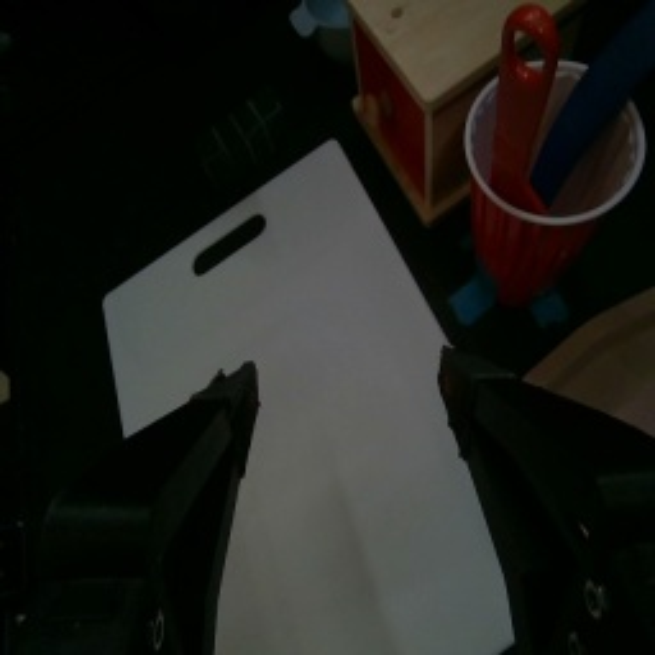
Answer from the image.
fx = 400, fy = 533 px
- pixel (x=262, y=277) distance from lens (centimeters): 41.8
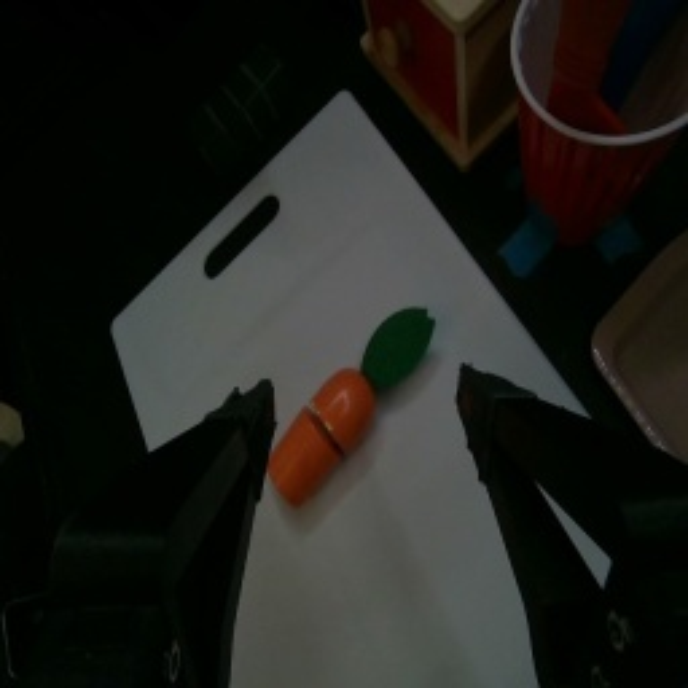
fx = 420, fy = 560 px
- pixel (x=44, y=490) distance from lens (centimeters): 39.2
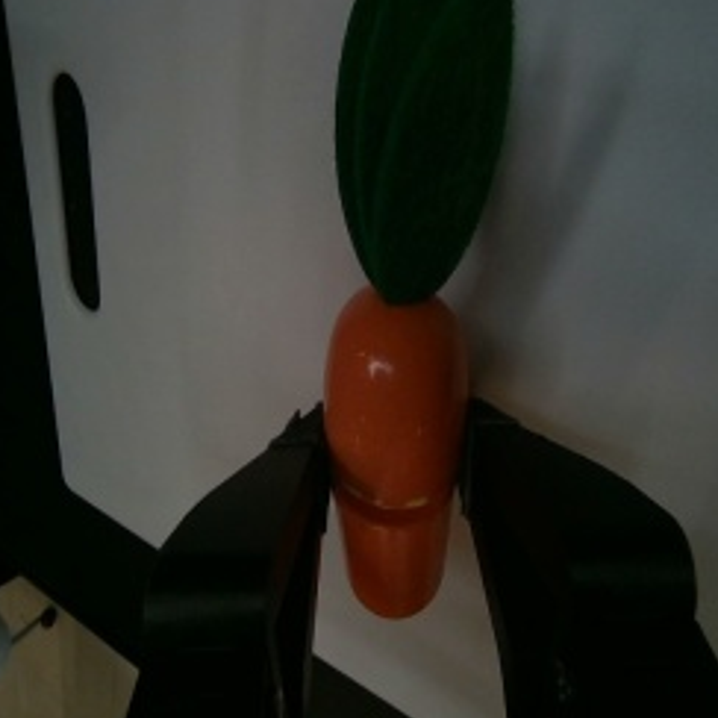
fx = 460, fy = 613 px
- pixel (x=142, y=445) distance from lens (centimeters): 27.2
